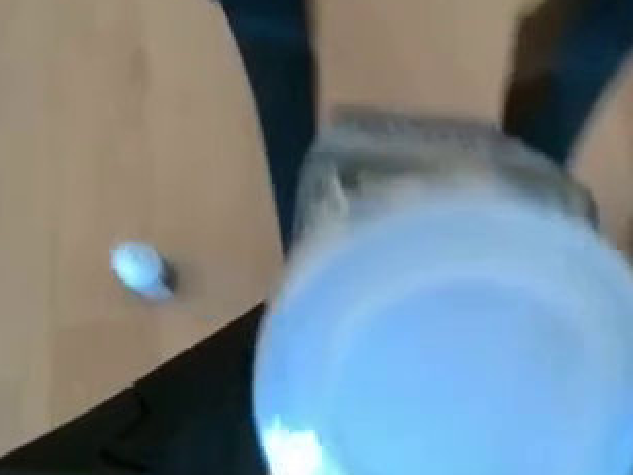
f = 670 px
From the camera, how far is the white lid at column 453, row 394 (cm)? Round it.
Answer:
6 centimetres
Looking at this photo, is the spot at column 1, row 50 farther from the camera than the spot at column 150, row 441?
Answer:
yes
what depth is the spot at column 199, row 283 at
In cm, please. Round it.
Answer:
31 centimetres
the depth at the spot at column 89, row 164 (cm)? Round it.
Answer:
33 centimetres
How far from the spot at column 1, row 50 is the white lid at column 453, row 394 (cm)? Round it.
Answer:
35 centimetres
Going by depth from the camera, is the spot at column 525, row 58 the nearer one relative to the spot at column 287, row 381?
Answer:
no
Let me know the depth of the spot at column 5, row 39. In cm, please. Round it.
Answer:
34 centimetres
